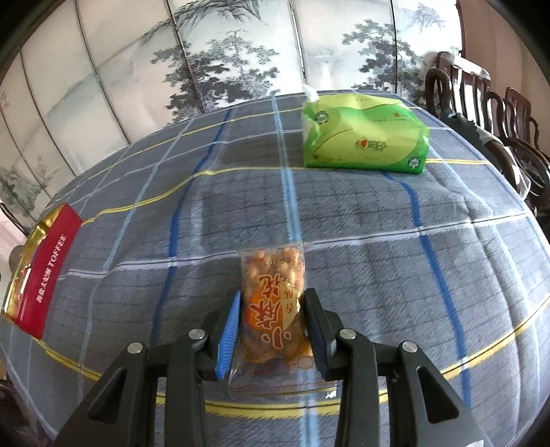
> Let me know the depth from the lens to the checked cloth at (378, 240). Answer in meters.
0.14 meters
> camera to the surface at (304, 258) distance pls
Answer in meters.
0.14 meters
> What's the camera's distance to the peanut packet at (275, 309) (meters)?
0.11 meters
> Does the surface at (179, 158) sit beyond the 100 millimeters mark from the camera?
yes
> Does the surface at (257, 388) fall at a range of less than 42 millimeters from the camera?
no
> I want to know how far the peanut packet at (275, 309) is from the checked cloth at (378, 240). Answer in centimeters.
9 centimeters
